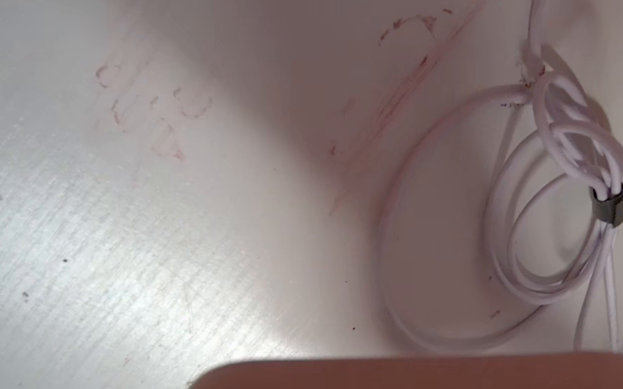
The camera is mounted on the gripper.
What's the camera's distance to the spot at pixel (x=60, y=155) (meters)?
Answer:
0.158
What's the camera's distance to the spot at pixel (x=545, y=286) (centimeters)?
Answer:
21.1
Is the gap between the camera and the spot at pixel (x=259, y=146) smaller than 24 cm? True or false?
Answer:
true
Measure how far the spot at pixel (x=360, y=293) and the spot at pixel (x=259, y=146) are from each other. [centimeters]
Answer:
6.8
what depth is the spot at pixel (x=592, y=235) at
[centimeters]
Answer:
20.6
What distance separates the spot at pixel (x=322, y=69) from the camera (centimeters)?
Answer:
16.1
